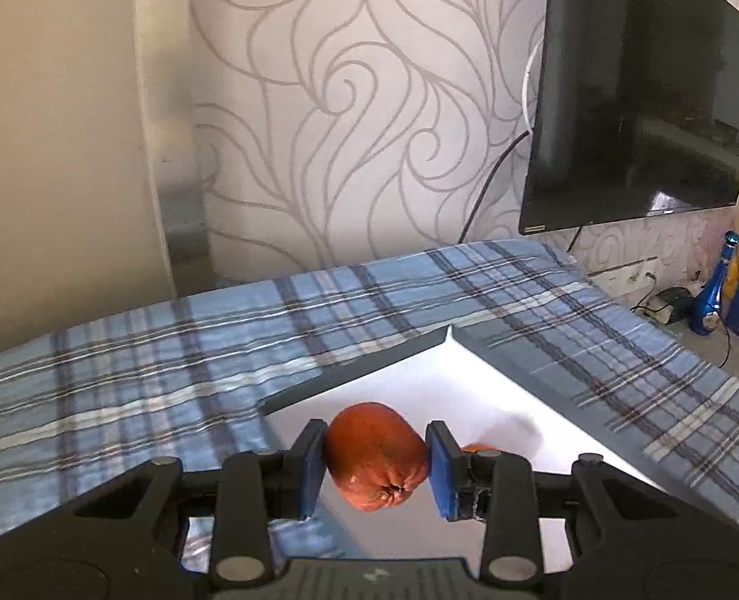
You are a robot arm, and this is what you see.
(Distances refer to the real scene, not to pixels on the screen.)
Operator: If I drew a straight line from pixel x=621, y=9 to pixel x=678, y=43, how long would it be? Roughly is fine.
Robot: 22 centimeters
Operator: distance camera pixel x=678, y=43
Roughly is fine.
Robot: 63 centimeters
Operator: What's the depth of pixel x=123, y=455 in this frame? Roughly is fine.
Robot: 29 centimeters
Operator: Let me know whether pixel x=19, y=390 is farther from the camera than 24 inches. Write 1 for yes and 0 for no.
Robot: 0
